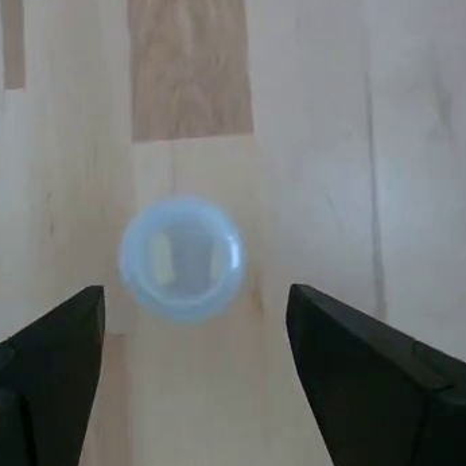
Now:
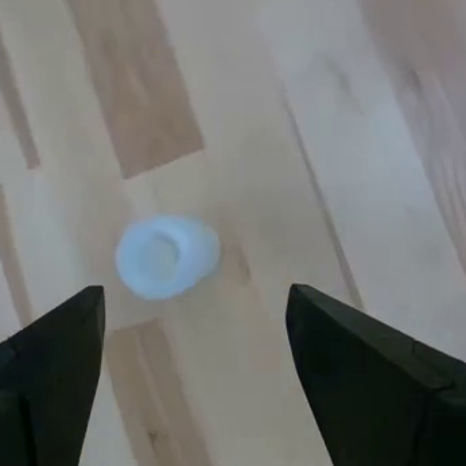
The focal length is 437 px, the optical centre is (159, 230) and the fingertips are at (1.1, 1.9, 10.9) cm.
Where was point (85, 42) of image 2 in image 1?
out of view
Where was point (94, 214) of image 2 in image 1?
[79, 174]
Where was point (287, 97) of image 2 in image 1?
[371, 103]
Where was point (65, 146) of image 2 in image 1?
[65, 73]
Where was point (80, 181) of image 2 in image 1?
[72, 125]
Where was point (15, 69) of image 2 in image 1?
out of view
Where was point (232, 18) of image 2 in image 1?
out of view
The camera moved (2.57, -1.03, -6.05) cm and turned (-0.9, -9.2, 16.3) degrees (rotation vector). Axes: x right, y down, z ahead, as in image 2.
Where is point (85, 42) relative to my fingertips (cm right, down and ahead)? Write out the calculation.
In image 1: out of view, so can't triangulate
Depth ≈ 23.8 cm
Right of the camera = (x - centre x) * depth / focal length = (85 - 159) * 23.8 / 437 = -4.0 cm
Down from the camera = (y - centre y) * depth / focal length = (42 - 230) * 23.8 / 437 = -10.2 cm
From the fingertips = (right, down, depth) - fingertips = (-4.0, -10.2, 23.8) - (1.1, 1.9, 10.9) = (-5.1, -12.1, 12.9) cm
Would the fingertips close on that exact spot? no
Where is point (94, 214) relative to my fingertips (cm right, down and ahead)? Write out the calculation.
In image 1: (79, 174)
Lens distortion: small
Without the rotation = (79, 174) rotated by (0.9, 9.2, -16.3) degrees = (136, 183)
Shift in x = 136 - 94 = 42 px
Pixels from centre = 136 - 159 = -23 px
Depth = (focal length * move right - pixels from centre * move ahead) / shift = (437 * 2.57 - (-23) * (-6.05)) / 42 = (1123.09 - 139.15) / 42 = 983.94 / 42 = 23.4 cm
Right of the camera = (x - centre x) * depth / focal length = (94 - 159) * 23.4 / 437 = -3.5 cm
Down from the camera = (y - centre y) * depth / focal length = (214 - 230) * 23.4 / 437 = -0.9 cm
From the fingertips = (right, down, depth) - fingertips = (-3.5, -0.9, 23.4) - (1.1, 1.9, 10.9) = (-4.6, -2.8, 12.5) cm
Would the fingertips close on that exact spot? no
